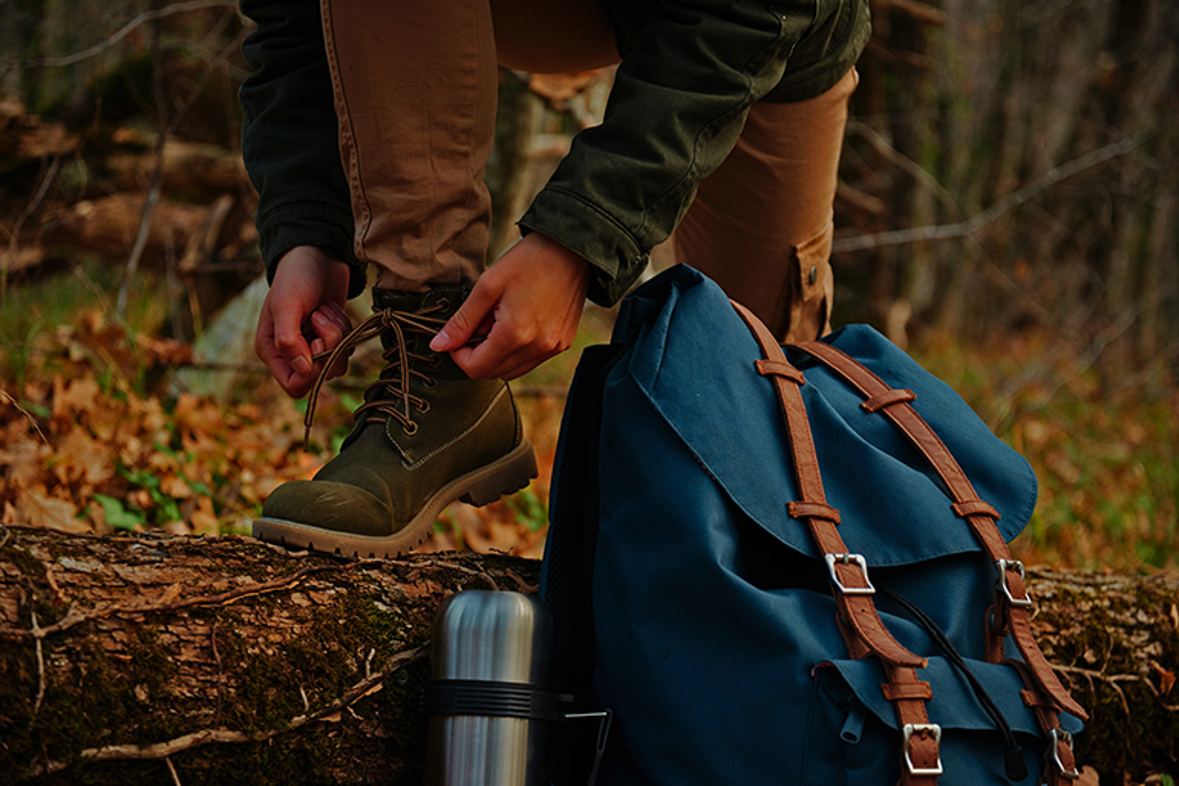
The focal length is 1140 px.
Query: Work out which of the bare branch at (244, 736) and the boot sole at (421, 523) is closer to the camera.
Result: bare branch
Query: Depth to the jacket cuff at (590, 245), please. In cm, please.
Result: 86.4
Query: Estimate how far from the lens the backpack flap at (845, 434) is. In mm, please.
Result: 881
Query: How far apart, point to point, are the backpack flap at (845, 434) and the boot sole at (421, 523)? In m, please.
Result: 0.351
